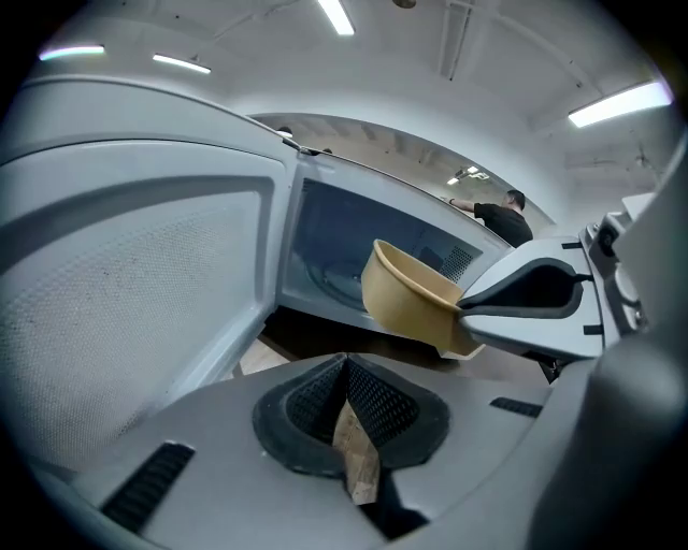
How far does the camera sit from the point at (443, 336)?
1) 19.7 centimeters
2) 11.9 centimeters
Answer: 2
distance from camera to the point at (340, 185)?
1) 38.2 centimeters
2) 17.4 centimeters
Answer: 2
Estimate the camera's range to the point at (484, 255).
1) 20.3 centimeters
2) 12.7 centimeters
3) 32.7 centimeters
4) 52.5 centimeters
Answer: 1
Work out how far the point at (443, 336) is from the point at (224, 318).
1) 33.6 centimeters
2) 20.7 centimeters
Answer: 2
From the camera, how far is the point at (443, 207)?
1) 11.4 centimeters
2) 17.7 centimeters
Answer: 2
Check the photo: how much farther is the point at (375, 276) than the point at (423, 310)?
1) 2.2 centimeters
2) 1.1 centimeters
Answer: 1
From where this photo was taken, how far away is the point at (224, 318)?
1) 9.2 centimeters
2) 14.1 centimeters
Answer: 2
